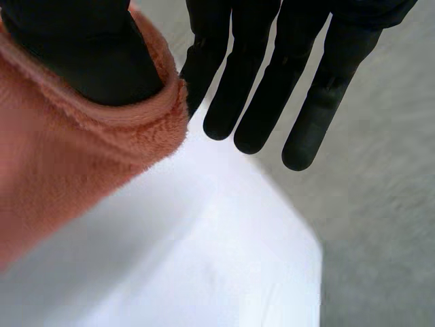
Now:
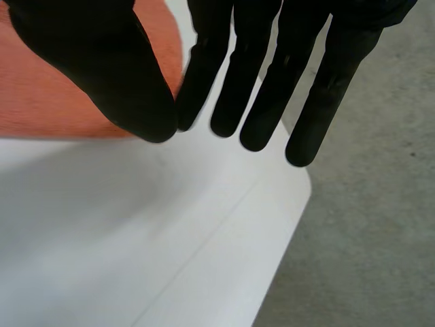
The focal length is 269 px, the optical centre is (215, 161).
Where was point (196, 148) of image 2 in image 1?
[226, 256]
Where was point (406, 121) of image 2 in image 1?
[379, 182]
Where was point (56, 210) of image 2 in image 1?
out of view
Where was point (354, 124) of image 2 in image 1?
[339, 190]
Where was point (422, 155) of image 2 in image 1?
[401, 207]
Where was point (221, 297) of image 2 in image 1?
out of view
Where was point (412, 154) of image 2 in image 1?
[393, 207]
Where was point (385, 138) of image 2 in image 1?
[367, 198]
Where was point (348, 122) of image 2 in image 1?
[333, 190]
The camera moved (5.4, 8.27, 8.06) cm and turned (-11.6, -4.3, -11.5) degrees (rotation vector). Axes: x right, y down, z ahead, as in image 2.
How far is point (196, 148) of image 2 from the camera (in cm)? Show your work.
Match in image 1: (226, 256)
Lens distortion: small
Corrected for the turn = (226, 256) rotated by (11.6, 4.3, 11.5) degrees = (232, 201)
Disparity in y = 201 − 148 = 53 px
Pixels from centre = 201 − 161 = 40 px
Depth = (focal length × move down − pixels from centre × move ahead) ÷ disparity = (269 × 8.27 − 40 × 8.06) ÷ 53 = (2224.63 − 322.4) ÷ 53 = 1902.23 ÷ 53 = 35.9 cm
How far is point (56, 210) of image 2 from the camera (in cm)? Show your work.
Match in image 1: out of view, so can't triangulate
Depth ≈ 21.1 cm
